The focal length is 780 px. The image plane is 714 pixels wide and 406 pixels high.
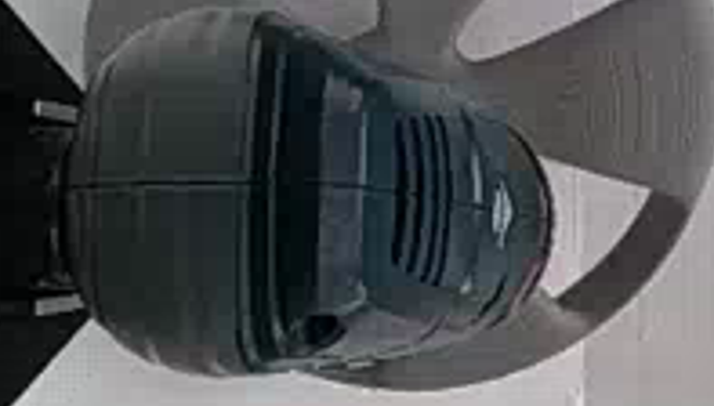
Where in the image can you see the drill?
(183, 193)

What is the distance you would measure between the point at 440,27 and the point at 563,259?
19.9cm

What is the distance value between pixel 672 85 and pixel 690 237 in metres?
0.83

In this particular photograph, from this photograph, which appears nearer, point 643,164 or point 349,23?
point 643,164

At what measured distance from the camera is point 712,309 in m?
1.13

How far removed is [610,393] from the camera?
117.5 cm

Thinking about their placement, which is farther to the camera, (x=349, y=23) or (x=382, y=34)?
(x=349, y=23)

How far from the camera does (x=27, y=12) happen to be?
1.370 ft

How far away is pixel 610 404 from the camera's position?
118.3 centimetres

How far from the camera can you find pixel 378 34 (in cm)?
36.0

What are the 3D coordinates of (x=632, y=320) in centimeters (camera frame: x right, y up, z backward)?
(40.6, -17.3, -112.6)

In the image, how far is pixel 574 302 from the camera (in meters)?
0.39

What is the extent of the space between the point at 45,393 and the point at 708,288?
36.83 inches

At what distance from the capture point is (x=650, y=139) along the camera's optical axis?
33.6 cm

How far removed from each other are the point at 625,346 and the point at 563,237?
0.75 m

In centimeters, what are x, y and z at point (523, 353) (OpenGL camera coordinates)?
(8.2, -7.4, -37.9)

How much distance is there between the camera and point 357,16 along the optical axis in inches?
16.48
